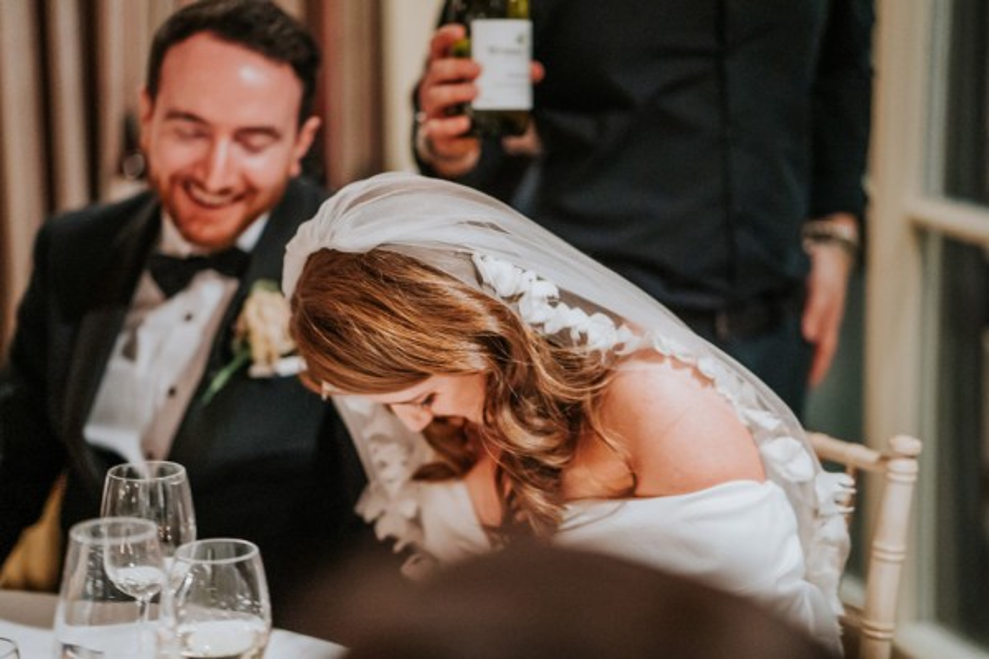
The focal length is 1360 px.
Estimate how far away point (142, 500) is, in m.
1.288
